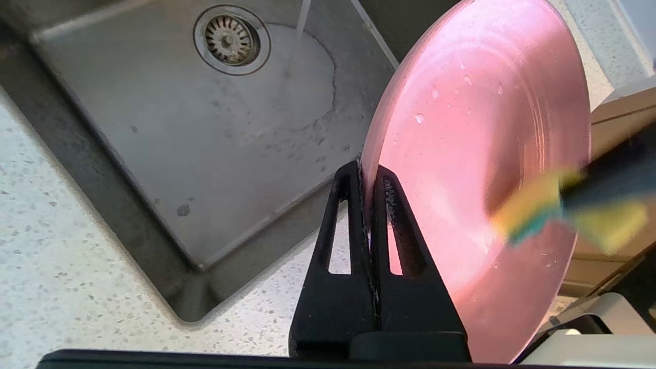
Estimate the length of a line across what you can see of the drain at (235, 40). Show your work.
Real size ≈ 11.7 cm
Opposite edges: (194, 40), (269, 40)
Size in the image = 269 − 194 = 75 px
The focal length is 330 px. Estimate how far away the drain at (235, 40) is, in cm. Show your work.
Distance from the camera = focal length × real size / size in the image = 330 × 11.7 / 75 = 51.5 cm
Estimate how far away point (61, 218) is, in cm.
23.8
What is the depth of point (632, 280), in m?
0.459
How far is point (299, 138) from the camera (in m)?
0.541
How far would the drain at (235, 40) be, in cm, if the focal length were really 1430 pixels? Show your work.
Distance from the camera = focal length × real size / size in the image = 1430 × 11.7 / 75 = 223.1 cm
